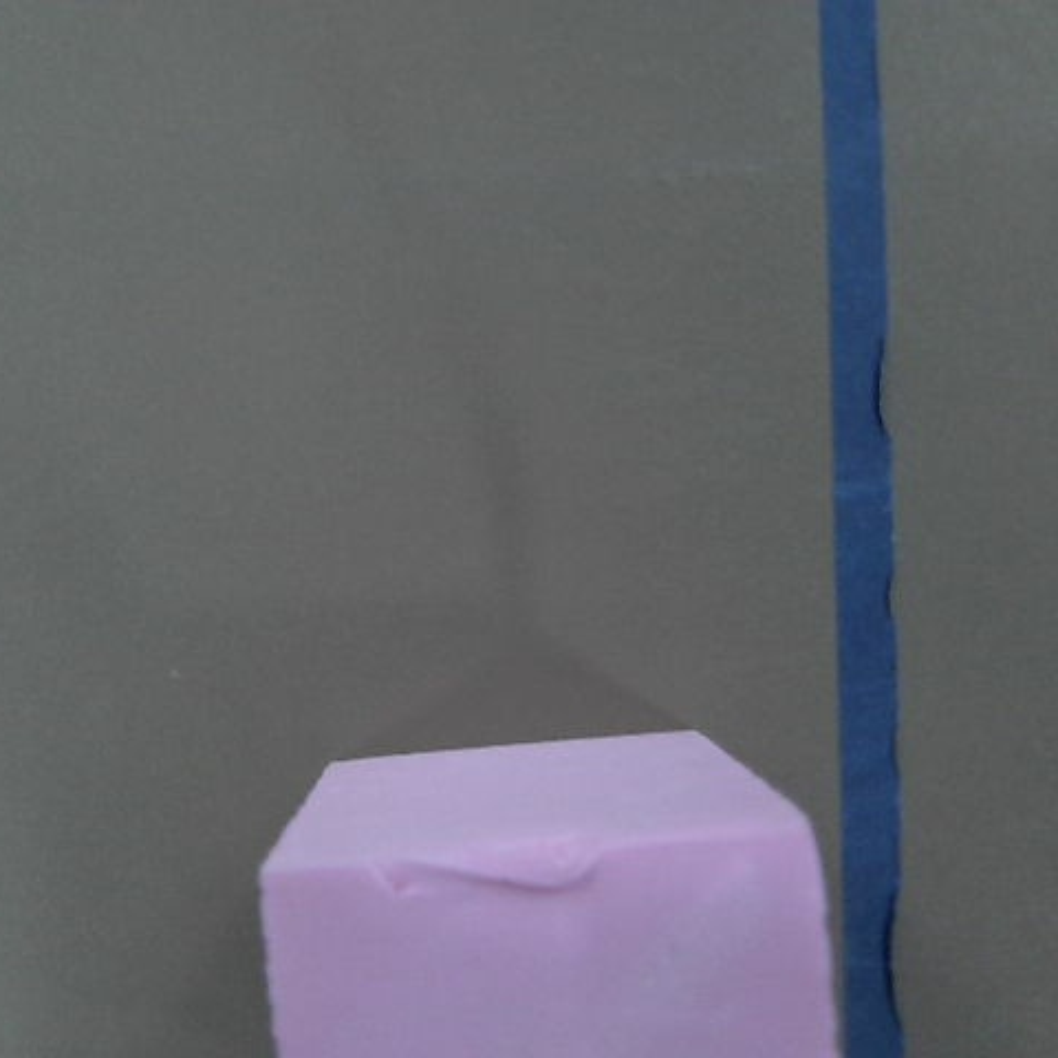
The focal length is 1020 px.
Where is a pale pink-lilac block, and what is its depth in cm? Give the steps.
Location: (541, 929)
Endpoints: (261, 894), (827, 894)
Span in pixels = 827 - 261 = 566 px
Real span ~ 6.1 cm
Distance from the camera = focal length * real span / span in pixels = 1020 * 6.1 / 566 = 11.0 cm
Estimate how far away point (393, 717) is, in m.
0.175
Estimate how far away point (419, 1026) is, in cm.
11.0
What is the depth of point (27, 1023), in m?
0.175
